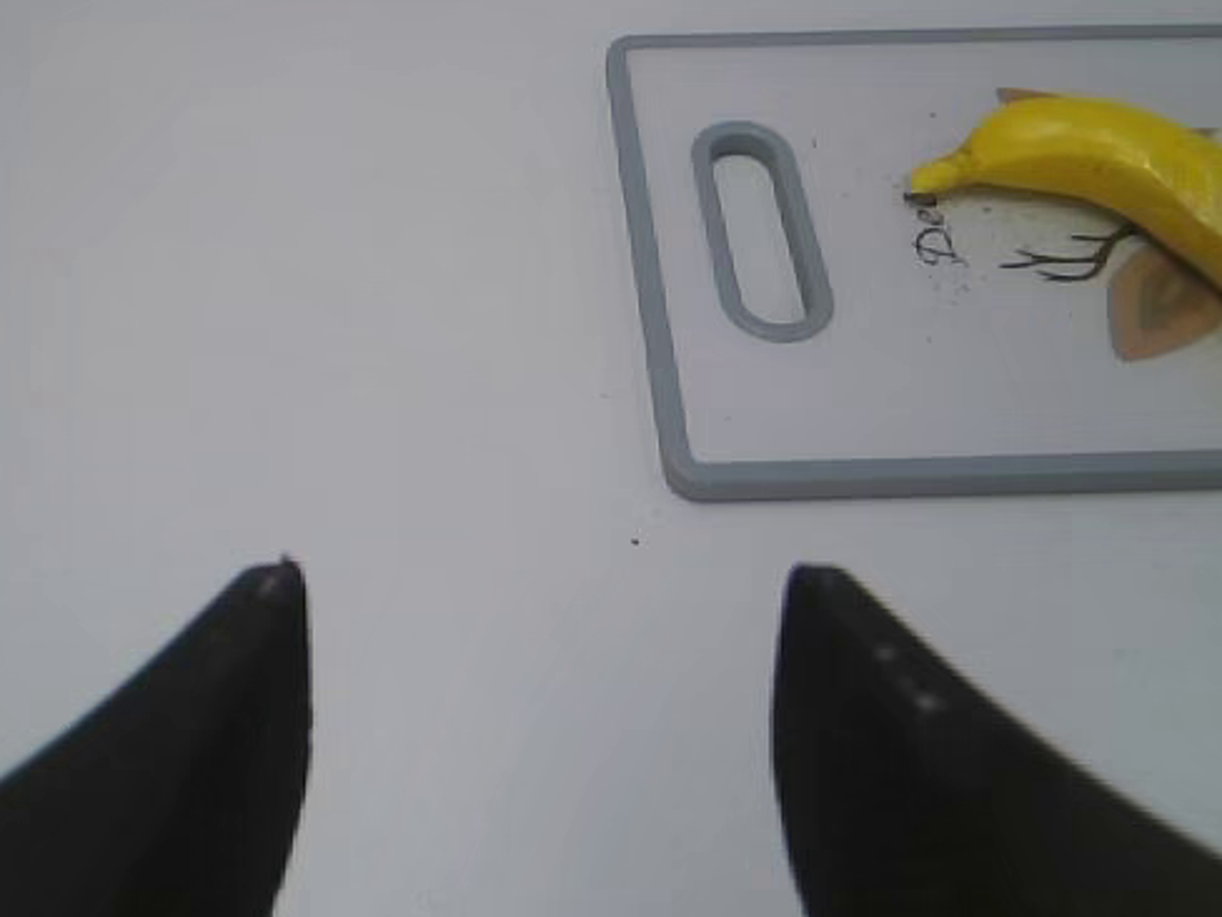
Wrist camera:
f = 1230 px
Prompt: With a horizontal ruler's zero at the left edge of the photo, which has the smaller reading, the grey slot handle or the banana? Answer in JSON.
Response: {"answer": "the grey slot handle"}

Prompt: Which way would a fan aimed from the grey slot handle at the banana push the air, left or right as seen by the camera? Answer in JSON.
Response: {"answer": "right"}

